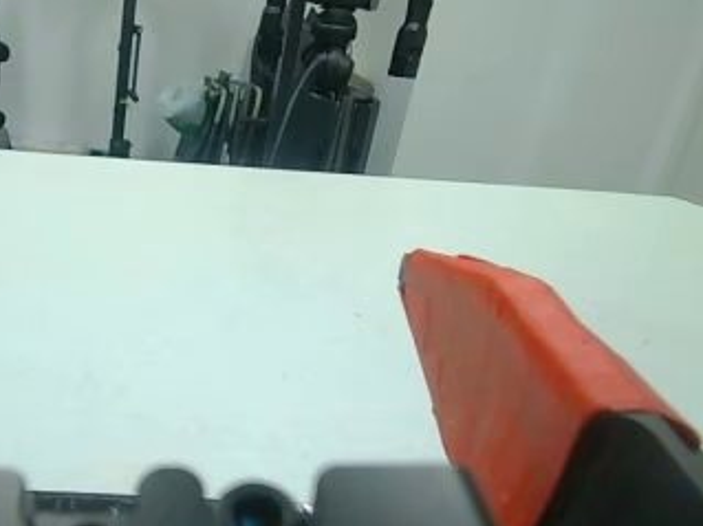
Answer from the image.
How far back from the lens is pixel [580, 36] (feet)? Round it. Pixel [580, 36] sits about 7 ft away.
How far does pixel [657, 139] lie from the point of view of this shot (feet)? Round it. Depth: 8 ft.
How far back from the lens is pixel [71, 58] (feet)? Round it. Around 5 ft.
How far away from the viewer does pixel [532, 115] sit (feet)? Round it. I'd estimate 7 ft.
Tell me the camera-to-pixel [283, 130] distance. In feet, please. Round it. 4 ft from the camera.
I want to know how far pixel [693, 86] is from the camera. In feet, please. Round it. It's 8 ft away.
